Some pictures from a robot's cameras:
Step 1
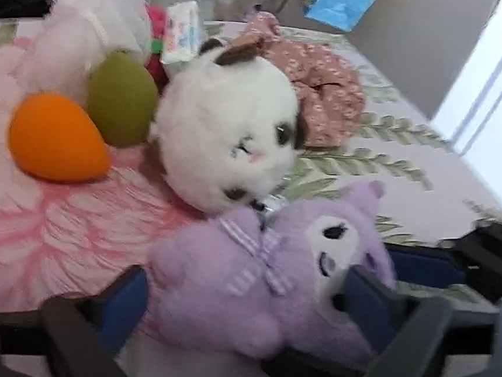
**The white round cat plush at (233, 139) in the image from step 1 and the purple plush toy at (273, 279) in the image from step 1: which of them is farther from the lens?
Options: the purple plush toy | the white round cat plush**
the white round cat plush

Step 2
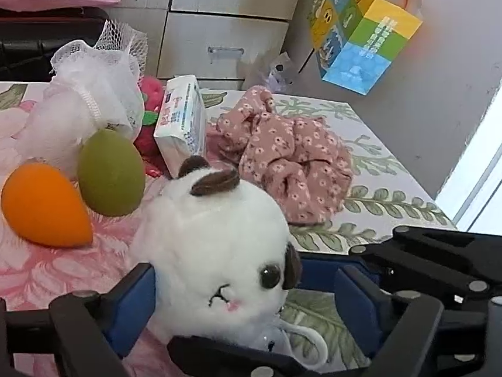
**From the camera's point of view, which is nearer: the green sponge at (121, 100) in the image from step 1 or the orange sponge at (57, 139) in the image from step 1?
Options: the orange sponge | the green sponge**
the orange sponge

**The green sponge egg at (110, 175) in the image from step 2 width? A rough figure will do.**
4 cm

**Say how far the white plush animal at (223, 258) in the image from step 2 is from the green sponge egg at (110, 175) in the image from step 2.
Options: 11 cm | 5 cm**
11 cm

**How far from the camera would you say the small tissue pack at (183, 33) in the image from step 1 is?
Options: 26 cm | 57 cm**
26 cm

